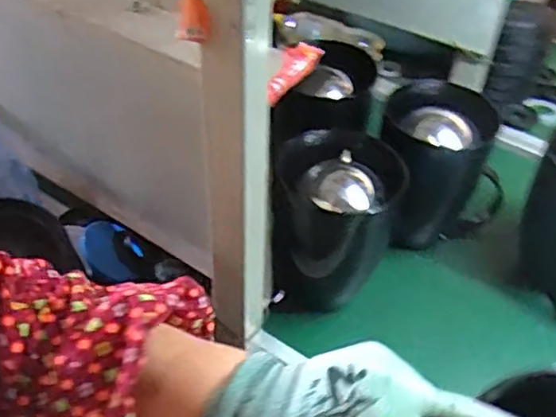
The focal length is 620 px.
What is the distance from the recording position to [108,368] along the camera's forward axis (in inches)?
12.99

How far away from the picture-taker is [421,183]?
27.88 inches

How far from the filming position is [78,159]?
748 millimetres

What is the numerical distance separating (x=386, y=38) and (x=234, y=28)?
74.6 cm

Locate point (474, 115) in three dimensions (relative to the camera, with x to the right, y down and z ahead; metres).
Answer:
(0.242, -0.114, 0.775)

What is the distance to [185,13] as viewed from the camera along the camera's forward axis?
1.341 ft

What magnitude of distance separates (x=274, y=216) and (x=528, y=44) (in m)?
0.572

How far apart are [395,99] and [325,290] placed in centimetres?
23.6

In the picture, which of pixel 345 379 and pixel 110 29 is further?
pixel 110 29

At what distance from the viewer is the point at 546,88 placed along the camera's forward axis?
3.556 ft

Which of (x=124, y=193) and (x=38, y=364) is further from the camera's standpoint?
(x=124, y=193)

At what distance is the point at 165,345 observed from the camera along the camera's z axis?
350 millimetres

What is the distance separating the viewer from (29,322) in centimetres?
35.0

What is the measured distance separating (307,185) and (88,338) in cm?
35.9

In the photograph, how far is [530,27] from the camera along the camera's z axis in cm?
97.9

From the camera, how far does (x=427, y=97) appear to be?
0.758 meters

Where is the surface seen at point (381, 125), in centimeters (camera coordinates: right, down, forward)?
(12.0, -9.6, 72.6)

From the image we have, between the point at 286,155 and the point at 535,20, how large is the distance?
1.782 ft

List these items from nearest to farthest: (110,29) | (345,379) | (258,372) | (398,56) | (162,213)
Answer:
(345,379)
(258,372)
(110,29)
(162,213)
(398,56)

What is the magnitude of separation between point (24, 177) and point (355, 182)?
1.360 feet

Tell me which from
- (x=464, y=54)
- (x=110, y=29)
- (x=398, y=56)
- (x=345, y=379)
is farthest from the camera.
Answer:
(x=398, y=56)

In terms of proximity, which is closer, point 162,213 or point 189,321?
point 189,321

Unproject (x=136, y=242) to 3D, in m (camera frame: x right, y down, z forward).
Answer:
(-0.165, 0.039, 0.721)
